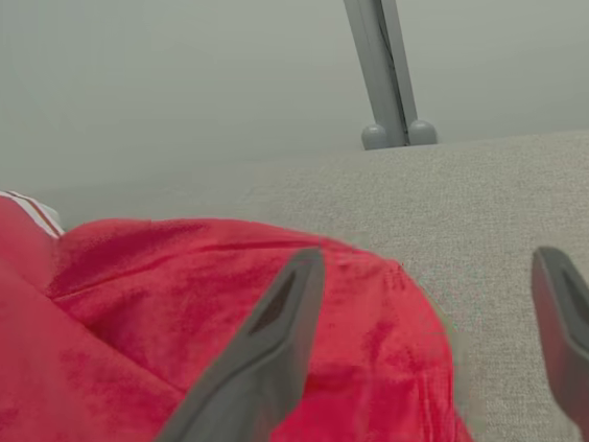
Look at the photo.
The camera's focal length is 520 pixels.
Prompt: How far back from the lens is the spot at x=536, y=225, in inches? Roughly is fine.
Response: 11

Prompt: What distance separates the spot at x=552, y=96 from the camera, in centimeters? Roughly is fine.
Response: 65

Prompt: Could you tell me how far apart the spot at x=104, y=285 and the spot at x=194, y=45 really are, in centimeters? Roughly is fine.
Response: 58

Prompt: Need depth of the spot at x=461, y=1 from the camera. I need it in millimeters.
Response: 615

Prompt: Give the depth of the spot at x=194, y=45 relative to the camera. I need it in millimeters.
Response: 777

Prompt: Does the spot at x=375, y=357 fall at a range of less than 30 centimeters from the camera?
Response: Yes

